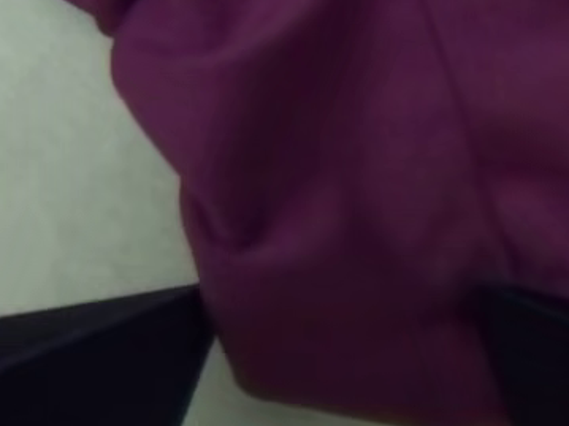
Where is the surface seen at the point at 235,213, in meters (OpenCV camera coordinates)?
(-0.009, 0.000, 0.095)

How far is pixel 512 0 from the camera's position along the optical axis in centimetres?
8.8

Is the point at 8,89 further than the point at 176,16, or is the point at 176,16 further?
the point at 8,89

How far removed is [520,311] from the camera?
8.1cm

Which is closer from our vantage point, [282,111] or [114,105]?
[282,111]

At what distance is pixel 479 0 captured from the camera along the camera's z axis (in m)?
0.088

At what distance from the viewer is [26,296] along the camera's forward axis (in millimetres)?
129

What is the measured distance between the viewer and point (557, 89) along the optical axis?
8.7 cm

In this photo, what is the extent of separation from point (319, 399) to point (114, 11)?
87 millimetres

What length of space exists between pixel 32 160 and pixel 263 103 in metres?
0.066

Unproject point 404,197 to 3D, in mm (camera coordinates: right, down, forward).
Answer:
(21, -3, 95)

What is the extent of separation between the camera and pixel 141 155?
0.117 metres

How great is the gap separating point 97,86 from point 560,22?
0.097 meters

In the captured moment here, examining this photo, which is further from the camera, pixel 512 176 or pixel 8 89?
pixel 8 89

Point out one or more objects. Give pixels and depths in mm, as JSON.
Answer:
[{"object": "shirt", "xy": [354, 206], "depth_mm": 96}]

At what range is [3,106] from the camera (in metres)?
0.119

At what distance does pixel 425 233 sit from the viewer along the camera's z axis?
9.6cm
